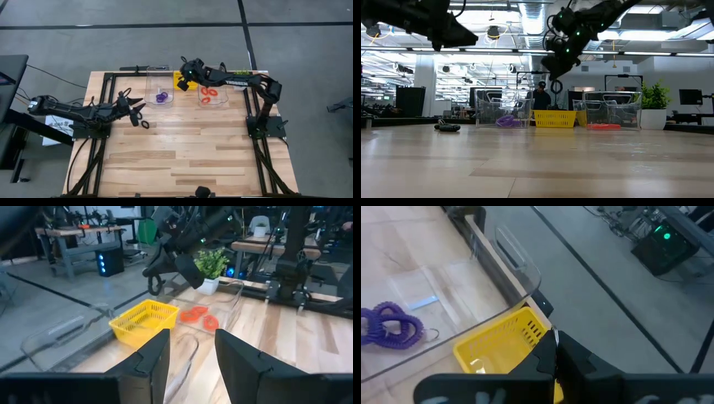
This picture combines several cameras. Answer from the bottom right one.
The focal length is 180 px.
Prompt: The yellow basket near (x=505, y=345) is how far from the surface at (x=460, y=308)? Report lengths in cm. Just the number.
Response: 9.1

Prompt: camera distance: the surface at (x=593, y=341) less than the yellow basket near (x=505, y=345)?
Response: no

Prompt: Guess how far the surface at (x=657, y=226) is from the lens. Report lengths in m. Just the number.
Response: 2.071

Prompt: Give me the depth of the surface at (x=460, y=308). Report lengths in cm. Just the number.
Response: 27.5

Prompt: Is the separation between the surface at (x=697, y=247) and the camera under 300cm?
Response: yes

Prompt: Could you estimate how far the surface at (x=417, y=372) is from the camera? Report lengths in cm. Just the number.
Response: 21.6

